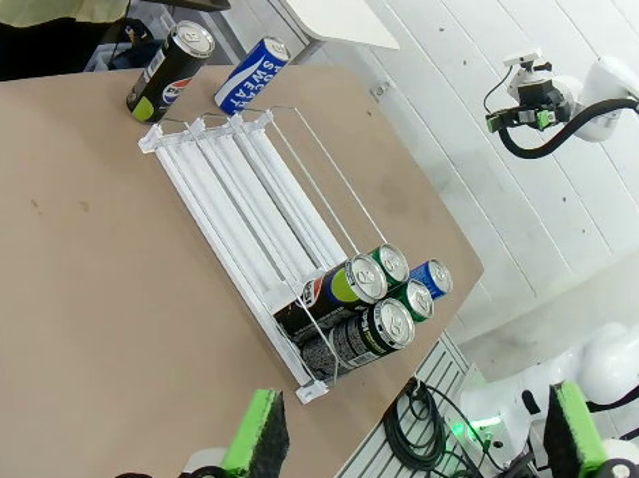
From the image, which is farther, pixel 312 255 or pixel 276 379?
pixel 312 255

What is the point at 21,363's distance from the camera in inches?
14.28

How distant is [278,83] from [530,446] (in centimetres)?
99.6

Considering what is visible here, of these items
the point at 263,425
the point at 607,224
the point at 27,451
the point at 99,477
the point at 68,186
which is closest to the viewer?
the point at 263,425

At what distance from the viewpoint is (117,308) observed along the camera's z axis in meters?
0.458

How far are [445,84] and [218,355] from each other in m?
1.812

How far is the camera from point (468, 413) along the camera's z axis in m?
0.977

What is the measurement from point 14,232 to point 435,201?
0.888 metres

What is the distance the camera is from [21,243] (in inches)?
16.30

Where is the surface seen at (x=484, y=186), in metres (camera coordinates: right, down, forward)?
(0.704, -0.226, 2.022)

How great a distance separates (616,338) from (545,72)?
518 millimetres

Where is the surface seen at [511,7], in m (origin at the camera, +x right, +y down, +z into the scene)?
(0.784, -0.962, 1.776)

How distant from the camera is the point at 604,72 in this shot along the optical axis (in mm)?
778

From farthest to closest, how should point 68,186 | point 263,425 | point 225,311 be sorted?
1. point 225,311
2. point 68,186
3. point 263,425

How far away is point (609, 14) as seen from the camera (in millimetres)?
1576

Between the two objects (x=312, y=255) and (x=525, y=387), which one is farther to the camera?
(x=525, y=387)

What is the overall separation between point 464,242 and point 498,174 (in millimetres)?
1013

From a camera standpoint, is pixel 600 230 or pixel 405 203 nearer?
pixel 405 203

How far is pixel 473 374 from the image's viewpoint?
1120 mm

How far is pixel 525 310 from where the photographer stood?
2022mm

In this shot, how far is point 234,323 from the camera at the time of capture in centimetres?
55.3

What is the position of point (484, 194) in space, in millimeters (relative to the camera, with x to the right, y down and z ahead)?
(706, -191, 2030)

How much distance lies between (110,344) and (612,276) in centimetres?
192.4
